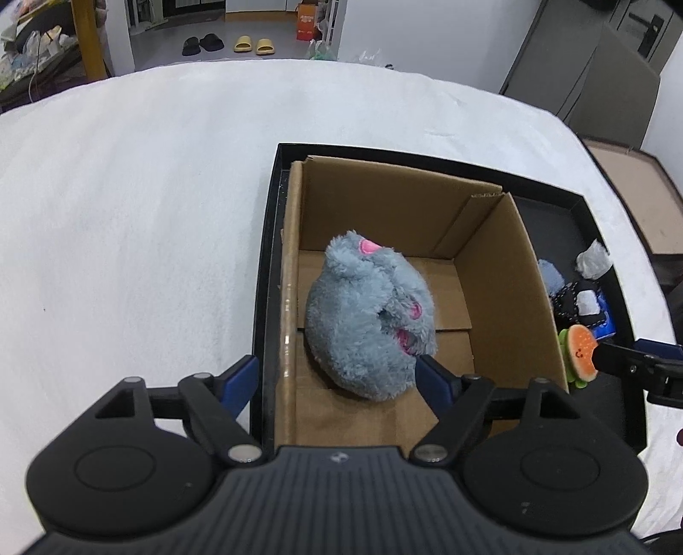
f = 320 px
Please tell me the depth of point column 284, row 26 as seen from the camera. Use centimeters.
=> 167.0 centimeters, roughly.
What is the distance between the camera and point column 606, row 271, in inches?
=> Around 11.5 inches.
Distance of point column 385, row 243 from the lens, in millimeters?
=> That's 252 millimeters.
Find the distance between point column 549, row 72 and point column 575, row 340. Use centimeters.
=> Best guess: 144.2 centimeters.
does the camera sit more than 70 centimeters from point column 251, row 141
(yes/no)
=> No
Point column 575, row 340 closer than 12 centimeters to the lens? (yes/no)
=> No
